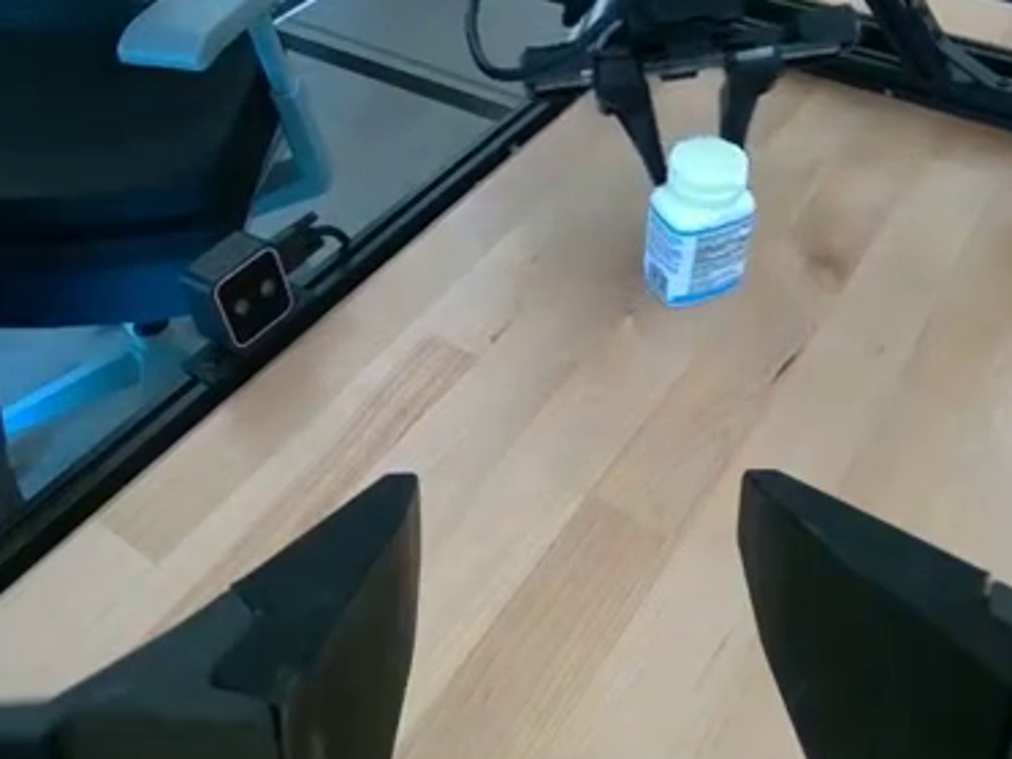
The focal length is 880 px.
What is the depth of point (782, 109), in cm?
63.2
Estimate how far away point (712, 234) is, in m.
0.46
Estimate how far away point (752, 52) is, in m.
0.47
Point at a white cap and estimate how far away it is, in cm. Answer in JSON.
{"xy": [712, 163], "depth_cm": 45.0}
